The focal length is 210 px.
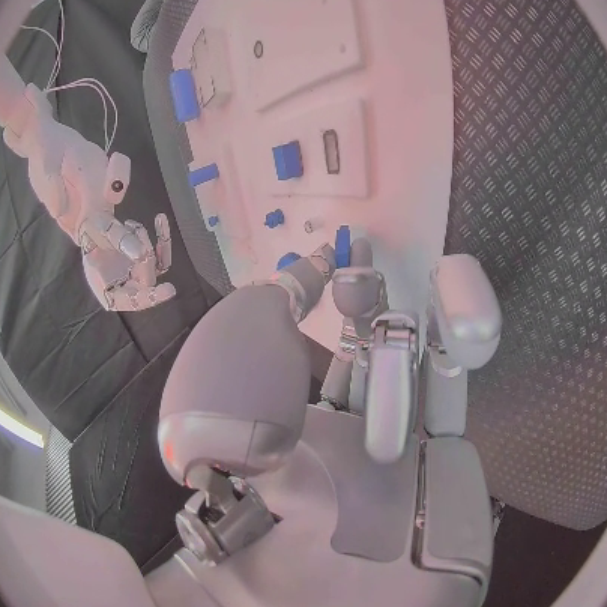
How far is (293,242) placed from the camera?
8.38 inches

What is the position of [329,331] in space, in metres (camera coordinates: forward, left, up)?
(0.242, -0.031, -0.026)

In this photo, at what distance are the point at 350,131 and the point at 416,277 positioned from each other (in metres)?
0.090

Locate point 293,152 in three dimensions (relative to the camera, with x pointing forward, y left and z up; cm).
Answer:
(13.8, 0.8, 9.0)

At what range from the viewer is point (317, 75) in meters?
0.100

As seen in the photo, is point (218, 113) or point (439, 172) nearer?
point (439, 172)

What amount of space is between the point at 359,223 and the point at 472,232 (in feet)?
0.258

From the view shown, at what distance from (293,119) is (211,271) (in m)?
0.467

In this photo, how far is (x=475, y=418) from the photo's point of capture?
144 mm

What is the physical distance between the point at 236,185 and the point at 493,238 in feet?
0.841

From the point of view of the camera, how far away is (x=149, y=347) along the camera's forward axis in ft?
3.532

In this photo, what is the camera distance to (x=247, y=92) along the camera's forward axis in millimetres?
153

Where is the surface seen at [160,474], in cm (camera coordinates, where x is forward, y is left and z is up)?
(64.1, 60.9, -58.2)

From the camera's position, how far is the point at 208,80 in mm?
155

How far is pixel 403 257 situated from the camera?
13.2cm

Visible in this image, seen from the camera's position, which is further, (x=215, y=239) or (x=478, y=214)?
(x=215, y=239)

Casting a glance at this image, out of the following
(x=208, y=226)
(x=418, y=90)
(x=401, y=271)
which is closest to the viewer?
(x=418, y=90)

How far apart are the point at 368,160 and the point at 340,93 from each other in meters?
0.041

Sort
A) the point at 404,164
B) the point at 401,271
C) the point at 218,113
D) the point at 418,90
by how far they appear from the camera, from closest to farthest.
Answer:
the point at 418,90 < the point at 404,164 < the point at 401,271 < the point at 218,113

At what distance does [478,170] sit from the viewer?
0.077 metres

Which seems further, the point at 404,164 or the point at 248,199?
the point at 248,199

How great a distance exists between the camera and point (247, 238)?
0.276 meters

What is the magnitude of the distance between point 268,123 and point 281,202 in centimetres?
6.2
